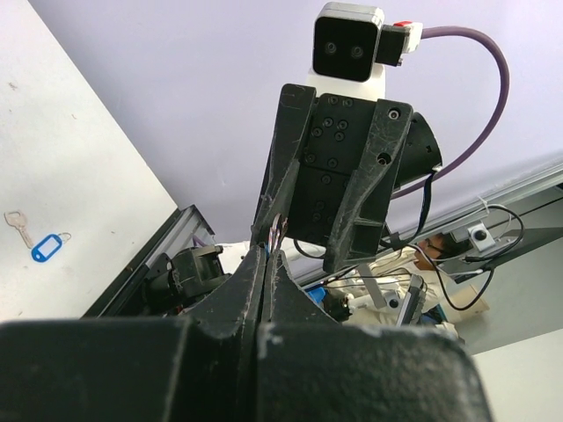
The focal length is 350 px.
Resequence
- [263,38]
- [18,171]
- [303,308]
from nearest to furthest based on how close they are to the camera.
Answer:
[303,308]
[18,171]
[263,38]

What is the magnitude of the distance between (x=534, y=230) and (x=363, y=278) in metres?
0.369

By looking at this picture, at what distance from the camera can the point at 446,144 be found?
70.8cm

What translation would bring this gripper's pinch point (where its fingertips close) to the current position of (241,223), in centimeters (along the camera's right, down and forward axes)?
(-8.7, 0.4, 69.2)

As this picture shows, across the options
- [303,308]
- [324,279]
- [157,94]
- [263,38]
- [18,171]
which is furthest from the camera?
[324,279]

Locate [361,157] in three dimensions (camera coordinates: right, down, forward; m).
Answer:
(0.051, -0.036, 0.217)

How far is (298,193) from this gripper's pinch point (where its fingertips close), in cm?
9.0

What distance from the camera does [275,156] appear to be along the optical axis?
0.652 feet

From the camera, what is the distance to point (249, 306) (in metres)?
0.084

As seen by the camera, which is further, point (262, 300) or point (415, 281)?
point (415, 281)

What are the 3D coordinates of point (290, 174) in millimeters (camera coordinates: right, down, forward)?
(6, -23, 198)

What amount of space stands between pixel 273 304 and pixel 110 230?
1.814 ft

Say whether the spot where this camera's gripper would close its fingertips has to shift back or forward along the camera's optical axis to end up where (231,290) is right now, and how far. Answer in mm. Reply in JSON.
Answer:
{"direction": "back", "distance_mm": 53}

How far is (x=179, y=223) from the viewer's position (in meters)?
0.750

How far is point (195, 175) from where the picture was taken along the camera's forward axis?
0.800 metres

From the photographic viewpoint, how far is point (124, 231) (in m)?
0.593

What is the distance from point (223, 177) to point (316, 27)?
594 millimetres

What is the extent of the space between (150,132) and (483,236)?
2.484 feet

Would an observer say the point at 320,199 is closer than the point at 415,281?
Yes

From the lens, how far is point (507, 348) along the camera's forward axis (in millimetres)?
2198

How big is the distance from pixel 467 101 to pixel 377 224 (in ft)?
1.963

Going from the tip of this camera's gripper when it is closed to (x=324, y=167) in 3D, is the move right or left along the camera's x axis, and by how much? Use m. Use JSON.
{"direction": "right", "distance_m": 0.034}

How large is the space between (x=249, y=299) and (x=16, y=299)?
1.401ft

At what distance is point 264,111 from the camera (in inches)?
28.60

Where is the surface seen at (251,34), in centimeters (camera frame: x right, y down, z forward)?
(-5.5, -35.1, 67.0)

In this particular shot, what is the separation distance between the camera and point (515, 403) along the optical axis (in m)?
1.940

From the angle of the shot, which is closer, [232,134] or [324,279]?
[232,134]
